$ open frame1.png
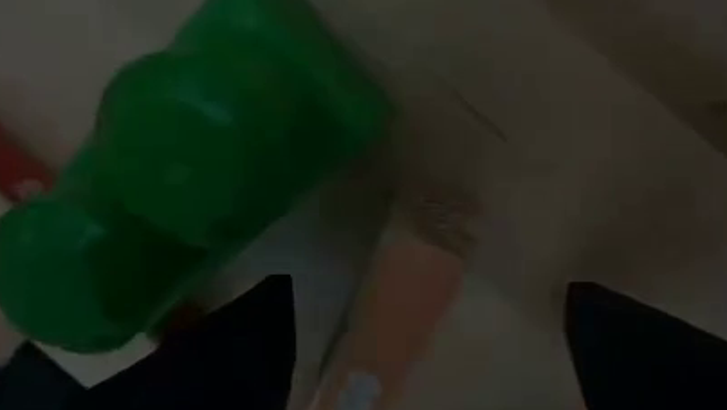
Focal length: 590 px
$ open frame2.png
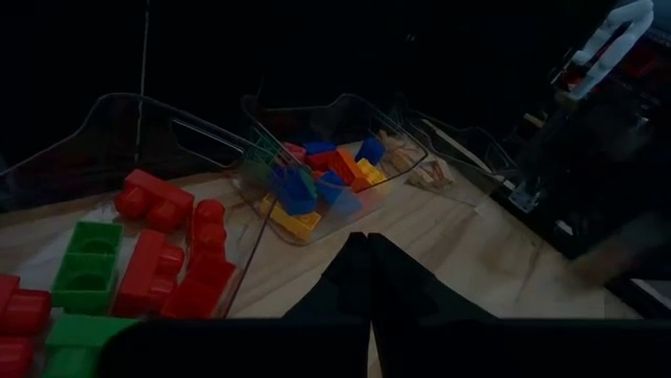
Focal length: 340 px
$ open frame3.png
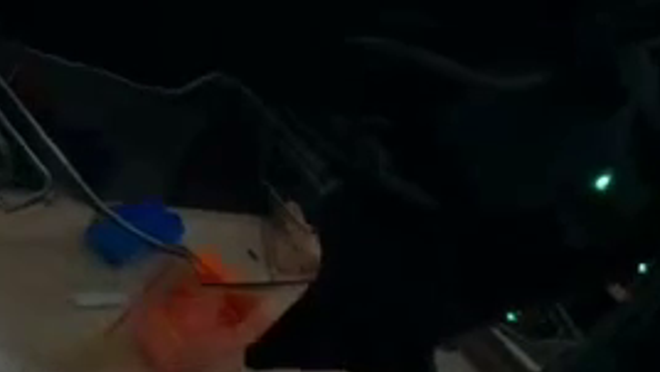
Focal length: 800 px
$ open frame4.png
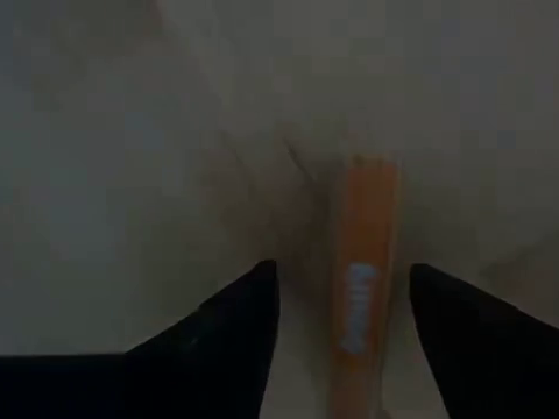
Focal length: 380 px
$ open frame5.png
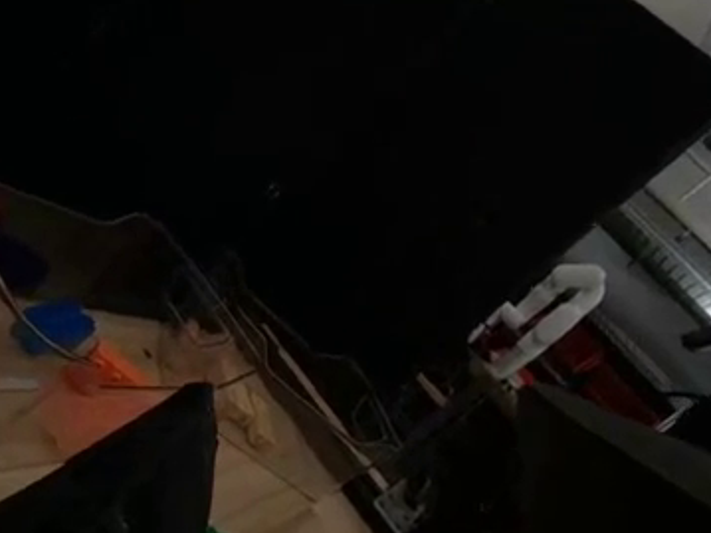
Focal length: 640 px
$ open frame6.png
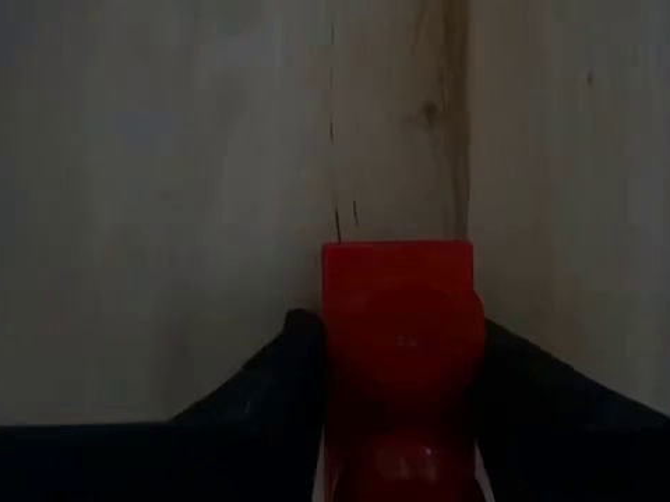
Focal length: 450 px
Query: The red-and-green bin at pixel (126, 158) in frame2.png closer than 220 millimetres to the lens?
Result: No.
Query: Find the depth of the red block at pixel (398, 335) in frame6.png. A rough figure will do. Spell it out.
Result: Seventy-eight millimetres.
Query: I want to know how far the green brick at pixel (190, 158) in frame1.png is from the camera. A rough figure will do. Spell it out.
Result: Seventy-eight millimetres.
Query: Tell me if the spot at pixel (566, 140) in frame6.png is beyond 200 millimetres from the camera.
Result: No.
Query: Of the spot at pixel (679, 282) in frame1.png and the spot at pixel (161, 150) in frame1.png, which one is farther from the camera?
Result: The spot at pixel (679, 282) in frame1.png.
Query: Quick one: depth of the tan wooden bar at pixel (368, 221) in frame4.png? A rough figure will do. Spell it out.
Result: One hundred ten millimetres.
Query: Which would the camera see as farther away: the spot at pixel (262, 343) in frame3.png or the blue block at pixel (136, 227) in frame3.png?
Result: The blue block at pixel (136, 227) in frame3.png.
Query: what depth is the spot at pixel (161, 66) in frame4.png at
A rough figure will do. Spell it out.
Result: One hundred seventeen millimetres.
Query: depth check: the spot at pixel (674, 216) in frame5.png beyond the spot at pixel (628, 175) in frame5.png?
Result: Yes.
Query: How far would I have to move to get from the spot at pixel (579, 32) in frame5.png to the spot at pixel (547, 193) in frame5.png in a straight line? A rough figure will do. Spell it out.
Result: Three hundred eighteen millimetres.
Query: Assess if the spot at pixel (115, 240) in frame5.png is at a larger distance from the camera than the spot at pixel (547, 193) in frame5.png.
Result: No.
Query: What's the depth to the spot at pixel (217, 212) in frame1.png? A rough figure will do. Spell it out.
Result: Eighty-two millimetres.
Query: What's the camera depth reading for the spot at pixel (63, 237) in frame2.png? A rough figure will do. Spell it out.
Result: Two hundred ninety-seven millimetres.
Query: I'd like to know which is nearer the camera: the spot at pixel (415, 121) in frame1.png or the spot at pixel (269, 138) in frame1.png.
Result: The spot at pixel (269, 138) in frame1.png.
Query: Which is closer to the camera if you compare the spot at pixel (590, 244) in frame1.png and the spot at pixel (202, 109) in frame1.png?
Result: The spot at pixel (202, 109) in frame1.png.
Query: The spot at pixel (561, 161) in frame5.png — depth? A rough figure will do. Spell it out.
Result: One thousand three hundred forty-two millimetres.
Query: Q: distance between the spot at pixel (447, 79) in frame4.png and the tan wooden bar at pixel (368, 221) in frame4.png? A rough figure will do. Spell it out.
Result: Fifty millimetres.
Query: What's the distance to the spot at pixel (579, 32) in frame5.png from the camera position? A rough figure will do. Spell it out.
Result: One thousand three hundred twenty-four millimetres.
